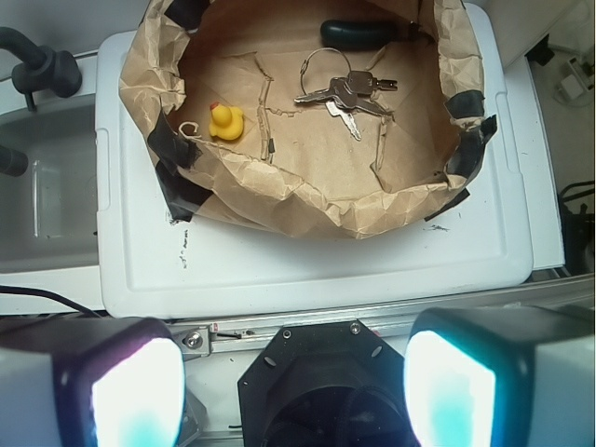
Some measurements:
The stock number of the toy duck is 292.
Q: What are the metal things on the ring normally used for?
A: Opening and closing locks
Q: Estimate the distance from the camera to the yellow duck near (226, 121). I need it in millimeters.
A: 286 millimetres
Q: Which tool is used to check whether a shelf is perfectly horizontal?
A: A spirit level
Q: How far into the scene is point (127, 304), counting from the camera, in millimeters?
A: 310 millimetres
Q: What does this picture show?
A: A robot gripper faces an open brown paper bag on a white plastic surface, with a small yellow duck, a ring of keys and a dark object inside the bag.
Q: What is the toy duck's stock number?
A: The toy duck's stock number is 292.
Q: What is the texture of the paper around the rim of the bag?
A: The paper around the rim is creased and crumpled.
